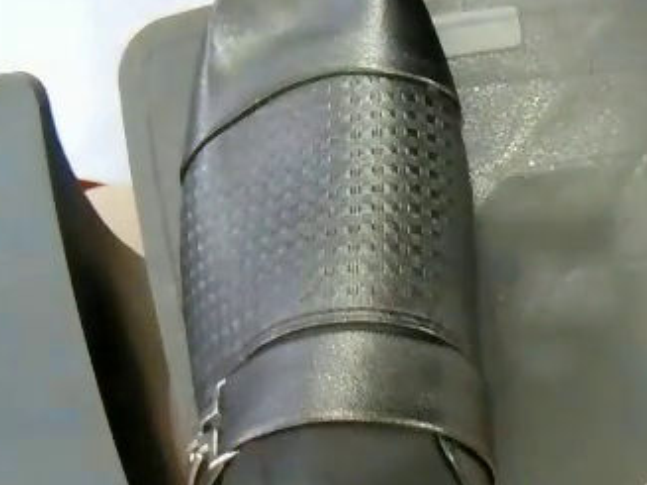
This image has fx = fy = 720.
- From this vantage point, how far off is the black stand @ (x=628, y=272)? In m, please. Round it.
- about 0.22 m
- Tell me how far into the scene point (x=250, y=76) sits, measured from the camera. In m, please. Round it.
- about 0.21 m
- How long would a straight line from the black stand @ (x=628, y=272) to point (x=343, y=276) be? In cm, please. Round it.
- about 11 cm
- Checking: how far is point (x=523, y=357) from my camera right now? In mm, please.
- about 227 mm
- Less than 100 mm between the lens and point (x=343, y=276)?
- nope
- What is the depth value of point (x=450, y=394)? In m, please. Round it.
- about 0.15 m
